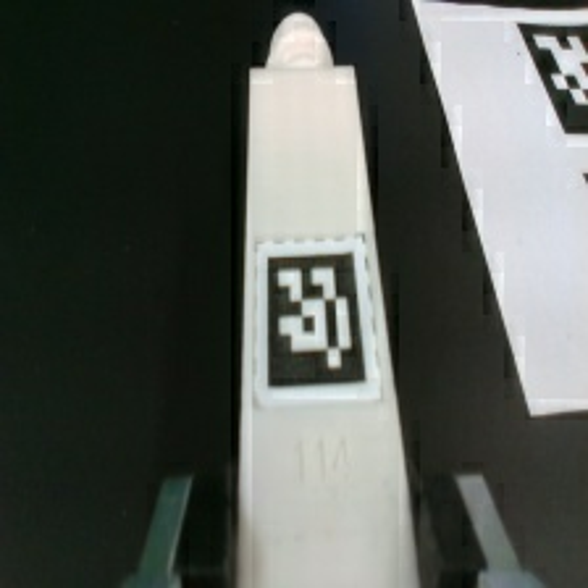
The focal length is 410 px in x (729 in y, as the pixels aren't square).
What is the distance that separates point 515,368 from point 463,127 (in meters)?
0.07

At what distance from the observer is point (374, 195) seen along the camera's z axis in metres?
0.15

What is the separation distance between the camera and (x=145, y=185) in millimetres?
143

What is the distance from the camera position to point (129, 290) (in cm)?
12.6

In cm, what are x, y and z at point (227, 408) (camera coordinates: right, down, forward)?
(-1.9, 1.8, 11.3)

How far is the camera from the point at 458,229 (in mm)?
146

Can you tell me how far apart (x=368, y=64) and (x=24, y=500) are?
152 millimetres

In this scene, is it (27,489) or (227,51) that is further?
(227,51)

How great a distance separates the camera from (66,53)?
0.17 meters

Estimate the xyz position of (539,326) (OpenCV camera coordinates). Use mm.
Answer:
(77, 7, 133)

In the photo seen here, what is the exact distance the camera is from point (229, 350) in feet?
0.40

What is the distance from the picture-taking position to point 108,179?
0.14 metres

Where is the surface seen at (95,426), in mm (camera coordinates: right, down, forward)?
(-53, 20, 108)

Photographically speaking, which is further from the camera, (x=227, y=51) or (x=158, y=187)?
(x=227, y=51)

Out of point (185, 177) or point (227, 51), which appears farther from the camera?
point (227, 51)

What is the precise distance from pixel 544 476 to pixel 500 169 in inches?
2.89

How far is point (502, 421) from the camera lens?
0.12 meters

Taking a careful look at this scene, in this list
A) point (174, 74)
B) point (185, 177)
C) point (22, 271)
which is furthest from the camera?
point (174, 74)

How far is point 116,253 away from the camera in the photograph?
0.429ft

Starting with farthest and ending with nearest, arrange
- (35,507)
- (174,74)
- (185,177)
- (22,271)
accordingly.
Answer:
(174,74) → (185,177) → (22,271) → (35,507)

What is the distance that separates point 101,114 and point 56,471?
8.2cm

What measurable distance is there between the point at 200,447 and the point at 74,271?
0.174 feet
